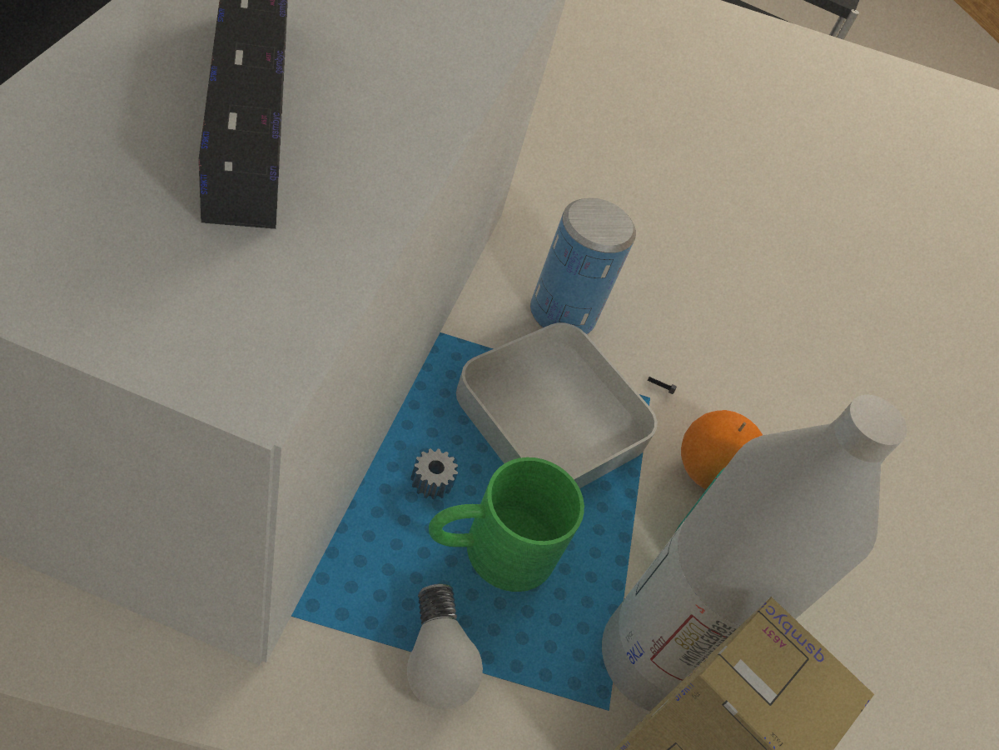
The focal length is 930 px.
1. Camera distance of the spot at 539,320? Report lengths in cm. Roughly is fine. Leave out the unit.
87
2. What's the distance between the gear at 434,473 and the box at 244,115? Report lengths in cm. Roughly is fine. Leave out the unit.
33
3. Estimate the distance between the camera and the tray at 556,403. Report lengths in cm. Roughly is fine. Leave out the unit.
82
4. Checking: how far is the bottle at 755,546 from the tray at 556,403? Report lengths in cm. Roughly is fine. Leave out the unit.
34
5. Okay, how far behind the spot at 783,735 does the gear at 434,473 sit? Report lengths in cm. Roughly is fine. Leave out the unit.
27
